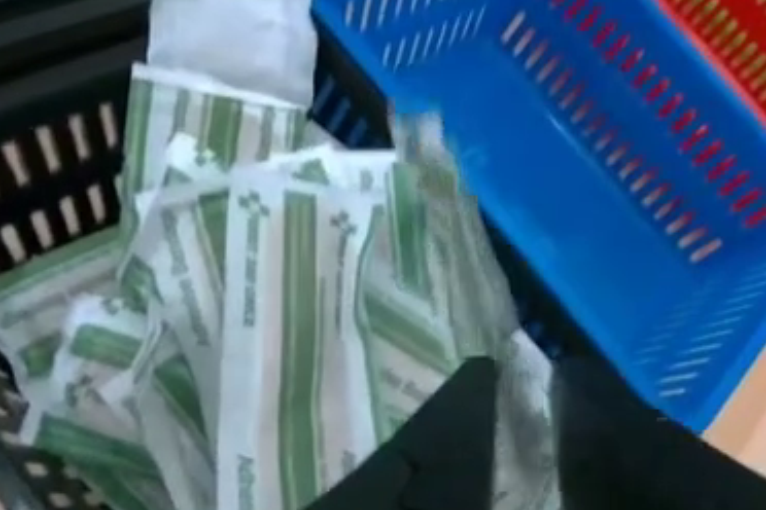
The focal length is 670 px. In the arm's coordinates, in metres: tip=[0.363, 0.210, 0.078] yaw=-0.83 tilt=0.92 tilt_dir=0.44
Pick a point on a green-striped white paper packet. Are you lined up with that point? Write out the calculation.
Green-striped white paper packet: pixel (293, 406)
Where the gripper would land if lowered straight down: (388, 493)
Gap right in the picture ≈ -0.035 m
Gap up in the picture ≈ 0.002 m
Picture right, in the arm's axes = (cos(yaw), sin(yaw)) = (cos(-0.83), sin(-0.83)) = (0.675, -0.738)
Picture up, in the arm's axes = (-sin(yaw), cos(yaw)) = (0.738, 0.675)
Move = gap right × picture right + gap up × picture up = -0.035 × (0.675, -0.738) + 0.002 × (0.738, 0.675) = (-0.022, 0.027) m
New position = tip + move = (0.363, 0.210) + (-0.022, 0.027) = (0.341, 0.237) m
Length of the move = √((-0.022)² + 0.027²) = 0.035 m
Lined up (within 0.02 m)? 0.035 ≥ 0.02, so no
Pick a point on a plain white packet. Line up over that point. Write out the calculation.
Plain white packet: pixel (229, 1)
Where the gripper would land if lowered straight down: (388, 493)
Gap right in the picture ≈ -0.061 m
Gap up in the picture ≈ 0.089 m
Picture right, in the arm's axes = (cos(yaw), sin(yaw)) = (cos(-0.83), sin(-0.83)) = (0.675, -0.738)
Picture up, in the arm's axes = (-sin(yaw), cos(yaw)) = (0.738, 0.675)
Move = gap right × picture right + gap up × picture up = -0.061 × (0.675, -0.738) + 0.089 × (0.738, 0.675) = (0.025, 0.105) m
New position = tip + move = (0.363, 0.210) + (0.025, 0.105) = (0.388, 0.315) m
Length of the move = √(0.025² + 0.105²) = 0.108 m
Lined up to begin with (within 0.02 m)? 0.108 ≥ 0.02, so no
